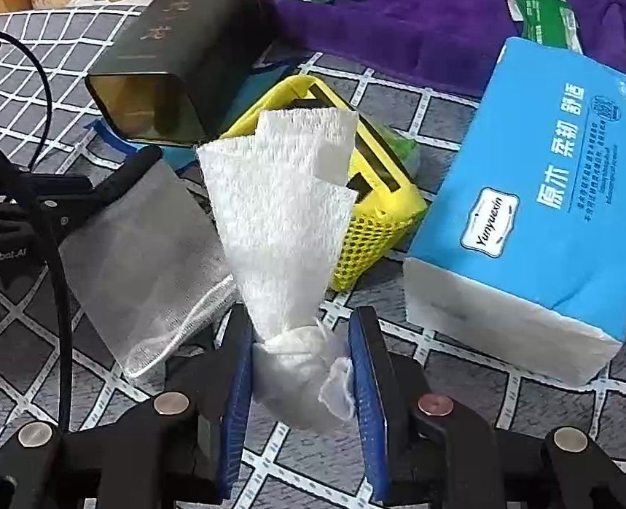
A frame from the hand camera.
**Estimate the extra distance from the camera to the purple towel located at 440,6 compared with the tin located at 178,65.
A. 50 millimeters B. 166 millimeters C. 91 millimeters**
C. 91 millimeters

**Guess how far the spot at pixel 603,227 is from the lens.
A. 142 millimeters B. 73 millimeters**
A. 142 millimeters

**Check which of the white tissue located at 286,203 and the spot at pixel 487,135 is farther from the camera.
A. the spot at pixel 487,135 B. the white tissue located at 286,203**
A. the spot at pixel 487,135

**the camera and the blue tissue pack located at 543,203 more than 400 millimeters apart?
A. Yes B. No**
B. No

